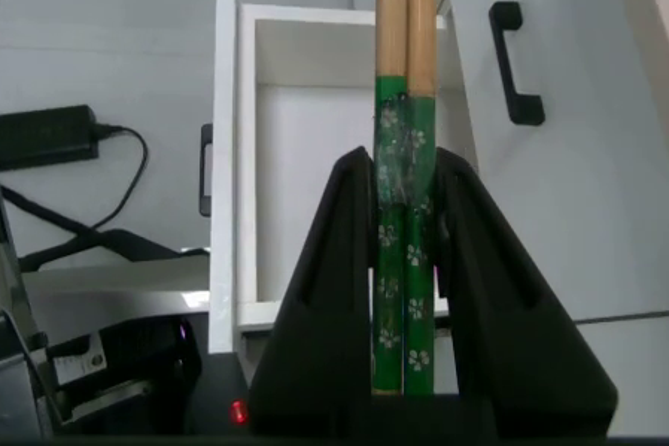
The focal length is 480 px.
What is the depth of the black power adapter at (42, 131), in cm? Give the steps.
Real span: about 10.2 cm
Edges: (40, 111), (47, 164)
Span in pixels = sqrt((47 - 40)^2 + (164 - 111)^2) = 53 px
Distance = focal length * real span / span in pixels = 480 * 10.2 / 53 = 92.4 cm
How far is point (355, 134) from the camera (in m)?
0.63
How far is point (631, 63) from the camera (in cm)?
26.3
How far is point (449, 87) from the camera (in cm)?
66.0
